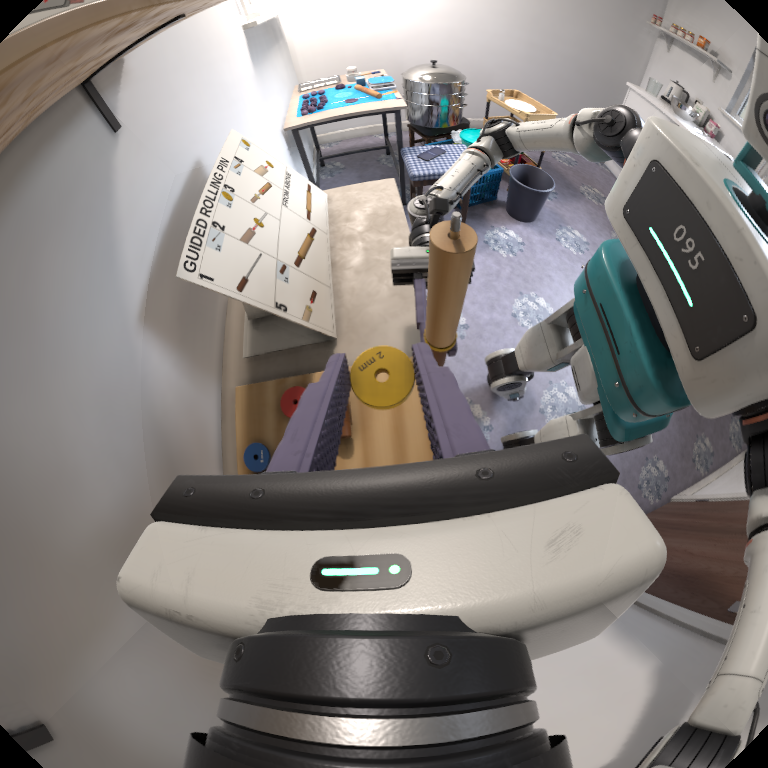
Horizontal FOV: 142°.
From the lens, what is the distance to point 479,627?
1.50 inches

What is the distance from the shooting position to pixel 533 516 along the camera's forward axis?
0.180 feet

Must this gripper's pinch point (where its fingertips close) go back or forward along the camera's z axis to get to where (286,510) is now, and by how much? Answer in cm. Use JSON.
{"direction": "back", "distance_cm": 14.0}

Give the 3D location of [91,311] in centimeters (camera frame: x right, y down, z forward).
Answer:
(-34.9, -8.6, 24.4)

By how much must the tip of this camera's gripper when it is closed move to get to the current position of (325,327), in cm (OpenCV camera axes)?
(-10.0, -8.6, 32.0)

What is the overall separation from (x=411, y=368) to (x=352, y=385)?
41 mm

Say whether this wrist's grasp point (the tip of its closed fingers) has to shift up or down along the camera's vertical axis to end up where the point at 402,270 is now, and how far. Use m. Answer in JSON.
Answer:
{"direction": "up", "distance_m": 0.158}

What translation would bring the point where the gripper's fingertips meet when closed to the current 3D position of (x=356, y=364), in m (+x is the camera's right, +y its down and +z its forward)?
(-0.017, 0.000, 0.002)

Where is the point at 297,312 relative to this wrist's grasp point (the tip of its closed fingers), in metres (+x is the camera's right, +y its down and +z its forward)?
(-0.138, -0.103, 0.270)

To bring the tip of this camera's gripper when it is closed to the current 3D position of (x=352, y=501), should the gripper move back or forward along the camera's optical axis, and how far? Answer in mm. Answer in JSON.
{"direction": "back", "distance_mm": 139}

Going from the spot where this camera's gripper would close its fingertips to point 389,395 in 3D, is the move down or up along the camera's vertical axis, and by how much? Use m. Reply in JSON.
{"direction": "down", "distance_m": 0.020}

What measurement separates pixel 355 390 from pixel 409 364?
0.040 meters

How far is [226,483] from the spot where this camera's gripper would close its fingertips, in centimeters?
14.3

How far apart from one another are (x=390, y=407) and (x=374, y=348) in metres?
0.042

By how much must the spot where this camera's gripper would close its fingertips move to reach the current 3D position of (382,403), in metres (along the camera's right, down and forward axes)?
(0.001, 0.026, -0.008)

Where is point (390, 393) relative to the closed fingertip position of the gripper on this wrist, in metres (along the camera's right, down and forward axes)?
(0.006, 0.019, -0.006)

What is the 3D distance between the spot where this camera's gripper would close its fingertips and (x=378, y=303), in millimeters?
384

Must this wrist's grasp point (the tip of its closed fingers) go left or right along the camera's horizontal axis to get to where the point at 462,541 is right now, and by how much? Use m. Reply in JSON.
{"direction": "right", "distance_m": 0.017}

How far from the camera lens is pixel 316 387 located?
15.7 centimetres

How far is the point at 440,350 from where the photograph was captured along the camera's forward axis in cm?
39.4
